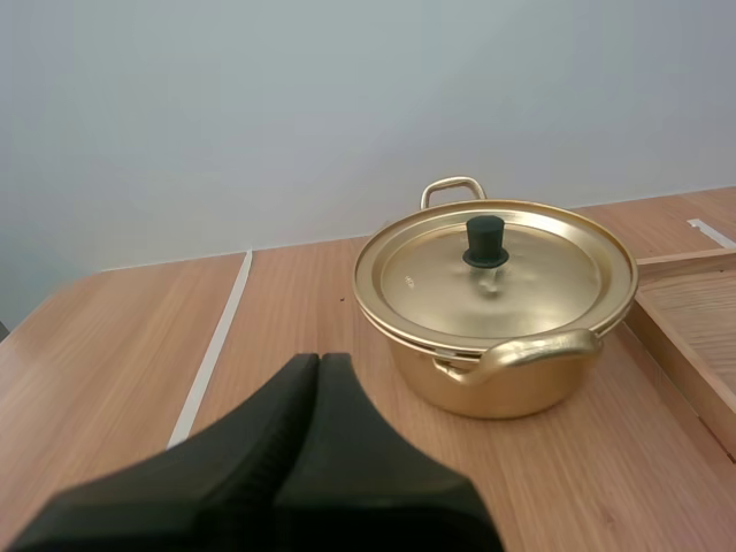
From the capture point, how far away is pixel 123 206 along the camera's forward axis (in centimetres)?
47.0

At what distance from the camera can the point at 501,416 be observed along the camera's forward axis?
260 mm

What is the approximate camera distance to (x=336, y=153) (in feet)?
1.462

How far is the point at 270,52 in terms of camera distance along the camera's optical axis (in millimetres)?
392

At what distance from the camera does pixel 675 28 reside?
1.293ft

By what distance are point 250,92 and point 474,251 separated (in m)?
0.270

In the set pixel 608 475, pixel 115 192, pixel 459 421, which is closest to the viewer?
pixel 608 475

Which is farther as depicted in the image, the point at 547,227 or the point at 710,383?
the point at 547,227

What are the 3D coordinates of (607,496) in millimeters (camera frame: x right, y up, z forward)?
(116, -111, 221)

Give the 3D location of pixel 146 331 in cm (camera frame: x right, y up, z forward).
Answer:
(-20.5, -5.1, 39.8)

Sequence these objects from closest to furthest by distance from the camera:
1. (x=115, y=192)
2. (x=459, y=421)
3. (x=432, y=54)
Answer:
(x=459, y=421) < (x=432, y=54) < (x=115, y=192)

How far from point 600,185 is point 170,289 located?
464mm

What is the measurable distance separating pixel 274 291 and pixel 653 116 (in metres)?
0.409

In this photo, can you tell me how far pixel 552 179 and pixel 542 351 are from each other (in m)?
0.332

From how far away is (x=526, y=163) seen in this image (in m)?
0.458

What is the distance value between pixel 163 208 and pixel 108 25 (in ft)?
0.561

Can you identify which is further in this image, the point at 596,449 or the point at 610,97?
the point at 610,97

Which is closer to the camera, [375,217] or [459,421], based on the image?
[459,421]

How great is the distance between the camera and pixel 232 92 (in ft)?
1.345

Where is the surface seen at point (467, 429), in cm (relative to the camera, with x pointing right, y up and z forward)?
(5.4, -9.2, 26.6)

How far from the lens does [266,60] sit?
396 mm

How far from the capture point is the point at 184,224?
1.585ft

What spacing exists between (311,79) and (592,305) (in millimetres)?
311
